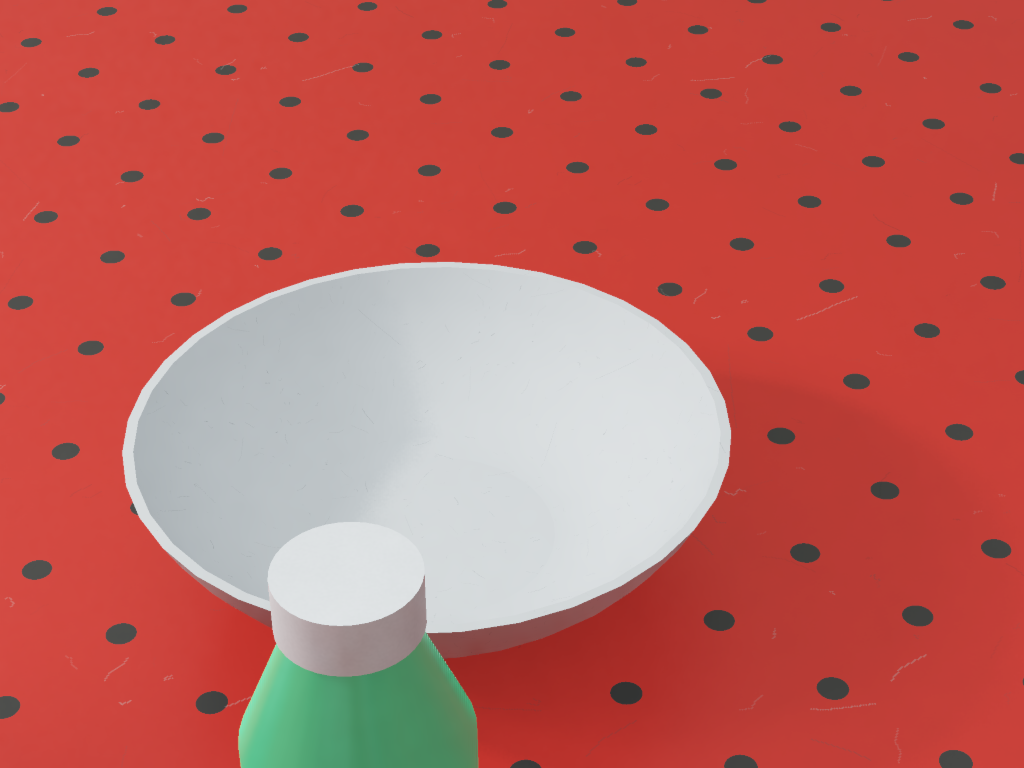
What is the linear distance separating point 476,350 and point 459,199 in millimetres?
131

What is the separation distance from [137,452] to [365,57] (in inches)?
12.80

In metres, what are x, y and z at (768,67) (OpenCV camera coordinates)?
(0.105, -0.130, 0.866)

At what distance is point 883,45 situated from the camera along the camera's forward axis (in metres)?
0.880

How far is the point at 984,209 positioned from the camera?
0.775m

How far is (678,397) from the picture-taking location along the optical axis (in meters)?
0.626

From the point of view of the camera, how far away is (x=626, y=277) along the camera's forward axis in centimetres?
74.0

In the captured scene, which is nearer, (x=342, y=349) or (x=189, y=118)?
(x=342, y=349)

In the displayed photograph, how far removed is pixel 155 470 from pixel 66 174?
23.7 centimetres

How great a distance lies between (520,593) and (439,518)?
1.63 inches

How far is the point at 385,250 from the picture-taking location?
2.481 feet

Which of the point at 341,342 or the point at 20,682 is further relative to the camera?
the point at 341,342

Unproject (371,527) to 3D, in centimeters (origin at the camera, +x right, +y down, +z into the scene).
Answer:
(-2.8, 2.8, 41.3)

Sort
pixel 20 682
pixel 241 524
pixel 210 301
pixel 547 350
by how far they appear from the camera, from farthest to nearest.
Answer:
pixel 210 301, pixel 547 350, pixel 241 524, pixel 20 682

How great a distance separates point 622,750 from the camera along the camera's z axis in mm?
557

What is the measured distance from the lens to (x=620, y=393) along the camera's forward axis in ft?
2.115

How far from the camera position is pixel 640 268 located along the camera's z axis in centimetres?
74.5
